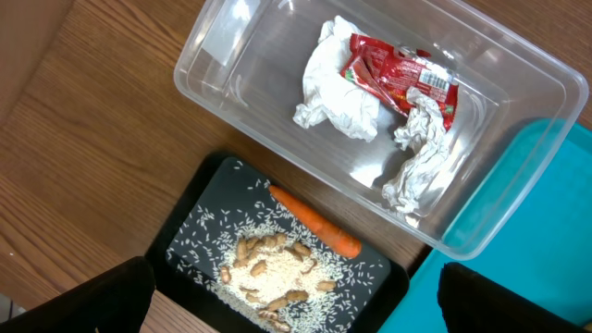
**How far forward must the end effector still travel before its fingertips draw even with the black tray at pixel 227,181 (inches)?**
Approx. 10.1 in.

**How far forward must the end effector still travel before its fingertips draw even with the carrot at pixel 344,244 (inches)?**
Approx. 7.9 in.

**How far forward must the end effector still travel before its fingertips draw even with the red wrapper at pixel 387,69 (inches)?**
Approx. 9.9 in.

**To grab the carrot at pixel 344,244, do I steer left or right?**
The carrot at pixel 344,244? right.

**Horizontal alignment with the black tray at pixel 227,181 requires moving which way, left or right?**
Looks like left.

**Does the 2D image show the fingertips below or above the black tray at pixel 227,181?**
The fingertips appear below the black tray at pixel 227,181 in the 2D image.

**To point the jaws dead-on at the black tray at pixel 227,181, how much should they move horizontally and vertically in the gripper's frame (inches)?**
The sideways and vertical offset from the gripper's axis to the black tray at pixel 227,181 is 3.4 in to the left and 4.2 in down.

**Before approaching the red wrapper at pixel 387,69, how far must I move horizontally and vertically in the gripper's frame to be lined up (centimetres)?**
It's 9.3 cm to the right and 2.7 cm up.

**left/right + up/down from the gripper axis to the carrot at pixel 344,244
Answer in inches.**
In gripper coordinates, pointing the fingers straight at the carrot at pixel 344,244 calls for a shift of 2.2 in to the right and 6.2 in down.

